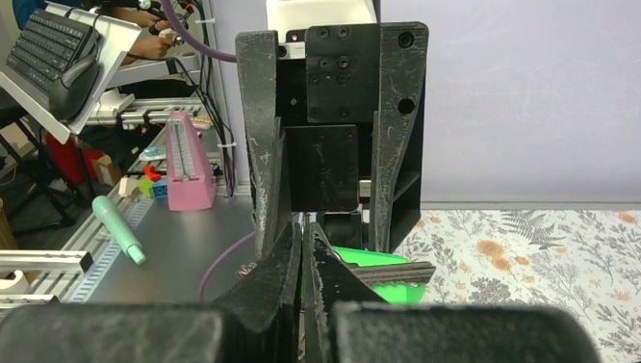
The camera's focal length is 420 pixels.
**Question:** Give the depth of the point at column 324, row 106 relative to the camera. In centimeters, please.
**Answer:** 20.8 cm.

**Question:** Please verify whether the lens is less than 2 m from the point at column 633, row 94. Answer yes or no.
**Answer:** Yes.

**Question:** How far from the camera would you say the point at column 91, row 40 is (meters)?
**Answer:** 0.612 m.

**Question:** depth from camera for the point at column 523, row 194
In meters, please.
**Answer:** 0.956 m.

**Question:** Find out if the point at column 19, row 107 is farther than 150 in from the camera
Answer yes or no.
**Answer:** No.

